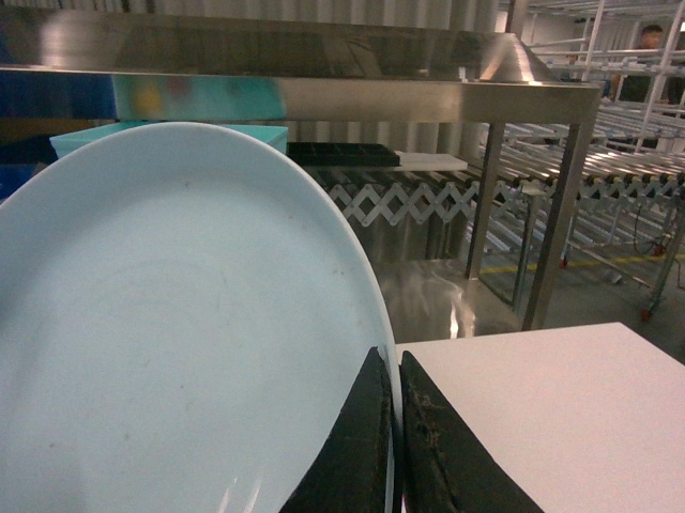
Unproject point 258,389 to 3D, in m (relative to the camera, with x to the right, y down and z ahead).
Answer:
(-0.025, 0.034, 0.119)

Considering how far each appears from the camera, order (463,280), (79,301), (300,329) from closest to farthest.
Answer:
(300,329), (79,301), (463,280)

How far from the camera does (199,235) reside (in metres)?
0.14

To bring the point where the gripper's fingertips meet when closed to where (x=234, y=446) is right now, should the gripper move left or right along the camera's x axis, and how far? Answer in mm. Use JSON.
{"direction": "left", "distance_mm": 40}

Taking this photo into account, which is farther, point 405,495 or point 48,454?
point 48,454

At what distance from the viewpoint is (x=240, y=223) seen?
0.13 m

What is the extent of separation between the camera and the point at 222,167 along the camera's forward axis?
132 millimetres

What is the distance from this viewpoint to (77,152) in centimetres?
13.6

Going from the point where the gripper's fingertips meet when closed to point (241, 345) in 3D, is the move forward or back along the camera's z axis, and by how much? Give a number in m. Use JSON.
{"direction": "forward", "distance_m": 0.023}

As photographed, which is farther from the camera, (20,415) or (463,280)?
(463,280)

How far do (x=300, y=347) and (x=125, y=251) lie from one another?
0.07 meters

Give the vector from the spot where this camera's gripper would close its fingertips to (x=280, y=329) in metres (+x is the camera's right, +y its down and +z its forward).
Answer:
(-0.028, -0.005, 0.020)

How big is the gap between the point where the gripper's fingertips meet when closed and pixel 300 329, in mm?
29

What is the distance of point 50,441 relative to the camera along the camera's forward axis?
131mm

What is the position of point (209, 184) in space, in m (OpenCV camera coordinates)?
(-0.044, -0.026, 0.136)

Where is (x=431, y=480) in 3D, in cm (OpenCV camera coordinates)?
(1.3, 3.4, 6.8)

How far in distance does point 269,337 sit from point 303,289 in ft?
0.06

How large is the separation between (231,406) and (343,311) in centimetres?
4.6

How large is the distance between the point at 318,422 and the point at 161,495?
0.164 feet

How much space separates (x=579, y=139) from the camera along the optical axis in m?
1.03

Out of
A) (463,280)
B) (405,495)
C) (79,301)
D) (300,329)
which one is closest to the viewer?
(405,495)

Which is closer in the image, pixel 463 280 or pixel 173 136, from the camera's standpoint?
pixel 173 136

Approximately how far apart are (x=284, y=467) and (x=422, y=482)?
0.164 ft

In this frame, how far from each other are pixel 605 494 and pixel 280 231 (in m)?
0.53

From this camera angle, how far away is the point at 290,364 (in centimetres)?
11.8

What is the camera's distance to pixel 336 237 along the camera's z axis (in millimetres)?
105

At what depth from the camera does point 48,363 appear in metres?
0.14
